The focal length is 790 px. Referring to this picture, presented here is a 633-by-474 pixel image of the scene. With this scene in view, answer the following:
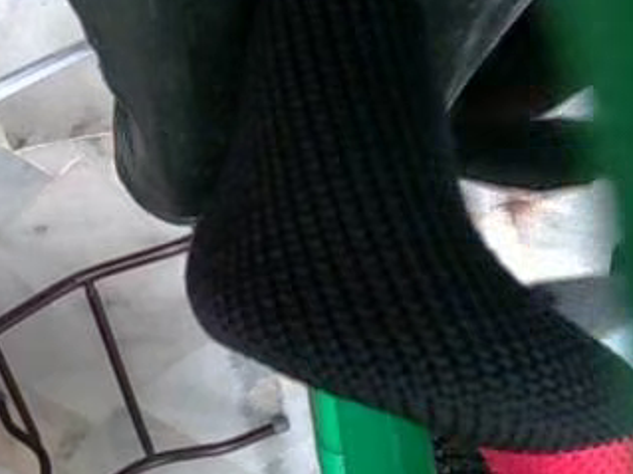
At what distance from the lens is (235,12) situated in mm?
68

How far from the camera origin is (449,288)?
0.070 meters

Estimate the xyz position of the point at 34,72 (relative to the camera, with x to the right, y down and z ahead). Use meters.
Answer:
(-0.323, -0.191, 0.874)

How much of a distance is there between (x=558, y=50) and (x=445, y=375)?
0.066 meters

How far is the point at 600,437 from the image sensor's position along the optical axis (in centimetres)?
7.4

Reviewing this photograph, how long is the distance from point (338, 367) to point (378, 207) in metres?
0.014

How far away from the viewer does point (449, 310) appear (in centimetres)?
6.9

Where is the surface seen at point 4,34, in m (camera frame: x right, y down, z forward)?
(-0.426, -0.279, 1.036)

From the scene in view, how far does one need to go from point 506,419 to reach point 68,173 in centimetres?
113.4

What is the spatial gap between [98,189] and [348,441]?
109.9 cm

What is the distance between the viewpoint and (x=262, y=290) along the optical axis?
0.221 ft

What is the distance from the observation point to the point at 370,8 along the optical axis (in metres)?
0.068

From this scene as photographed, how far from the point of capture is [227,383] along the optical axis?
1292 millimetres

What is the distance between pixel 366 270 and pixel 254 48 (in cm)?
2.1

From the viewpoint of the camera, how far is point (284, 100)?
2.56 inches

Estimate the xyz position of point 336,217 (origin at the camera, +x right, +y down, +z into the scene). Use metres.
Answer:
(0.002, -0.002, 0.066)

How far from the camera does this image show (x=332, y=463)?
0.109 meters

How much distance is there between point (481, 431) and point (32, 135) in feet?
3.730
